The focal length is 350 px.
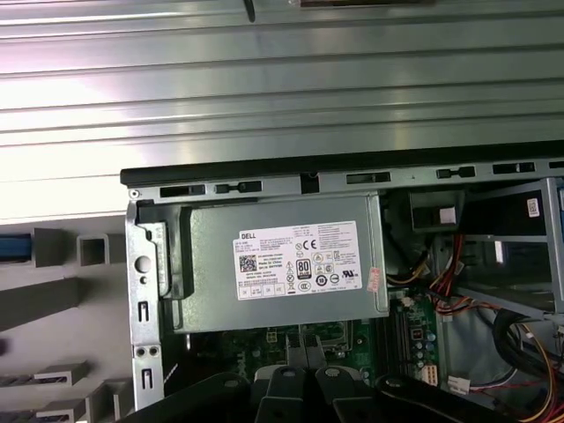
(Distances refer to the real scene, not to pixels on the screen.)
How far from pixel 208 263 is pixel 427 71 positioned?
1.093 feet

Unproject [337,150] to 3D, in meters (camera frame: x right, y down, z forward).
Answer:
(0.060, -0.072, 0.382)

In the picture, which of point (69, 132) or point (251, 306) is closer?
point (251, 306)

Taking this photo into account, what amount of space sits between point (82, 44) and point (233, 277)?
1.115 ft

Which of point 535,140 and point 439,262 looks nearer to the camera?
point 439,262

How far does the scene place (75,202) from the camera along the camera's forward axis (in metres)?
0.371

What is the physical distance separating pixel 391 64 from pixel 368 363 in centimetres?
32.3

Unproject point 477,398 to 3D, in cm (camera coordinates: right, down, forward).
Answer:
(20.4, 19.1, 36.1)

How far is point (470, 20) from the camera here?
0.394 m

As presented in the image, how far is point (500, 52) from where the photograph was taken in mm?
393

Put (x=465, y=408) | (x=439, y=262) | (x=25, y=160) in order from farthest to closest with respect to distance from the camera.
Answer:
1. (x=25, y=160)
2. (x=439, y=262)
3. (x=465, y=408)

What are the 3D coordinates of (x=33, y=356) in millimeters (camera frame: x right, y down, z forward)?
(-256, 144, 355)

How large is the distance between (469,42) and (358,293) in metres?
0.345

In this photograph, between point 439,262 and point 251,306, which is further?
point 439,262

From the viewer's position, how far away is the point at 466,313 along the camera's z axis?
1.221 ft

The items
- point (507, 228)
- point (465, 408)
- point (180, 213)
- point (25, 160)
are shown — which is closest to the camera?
point (465, 408)

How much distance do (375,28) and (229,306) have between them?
0.348 meters

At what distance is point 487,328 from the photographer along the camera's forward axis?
374mm

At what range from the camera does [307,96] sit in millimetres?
384

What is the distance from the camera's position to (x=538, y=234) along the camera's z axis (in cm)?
23.3

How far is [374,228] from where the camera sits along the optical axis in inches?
8.60

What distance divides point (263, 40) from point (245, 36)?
2.1 cm

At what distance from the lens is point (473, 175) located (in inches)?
8.40
